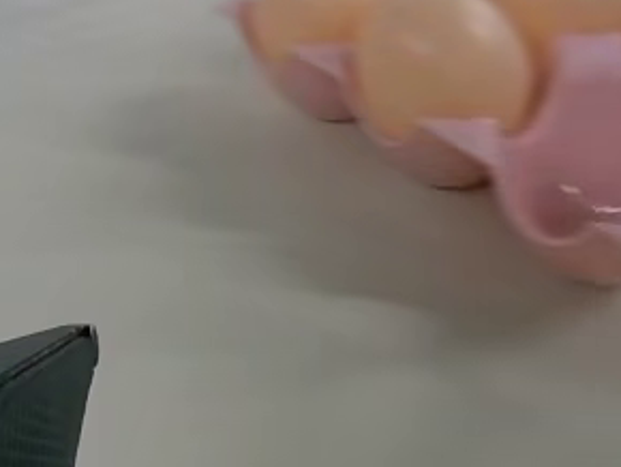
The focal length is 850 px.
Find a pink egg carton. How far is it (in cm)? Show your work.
Location: (609, 196)
Edge pixels: (616, 36), (617, 284)
Span in pixels = sqrt((617 - 616)^2 + (284 - 36)^2) = 248 px
Real span: about 5.4 cm
Distance from the camera = focal length * real span / span in pixels = 850 * 5.4 / 248 = 18.5 cm
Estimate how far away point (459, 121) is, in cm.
17.0
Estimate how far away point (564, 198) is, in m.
0.174
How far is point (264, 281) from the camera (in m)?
0.190
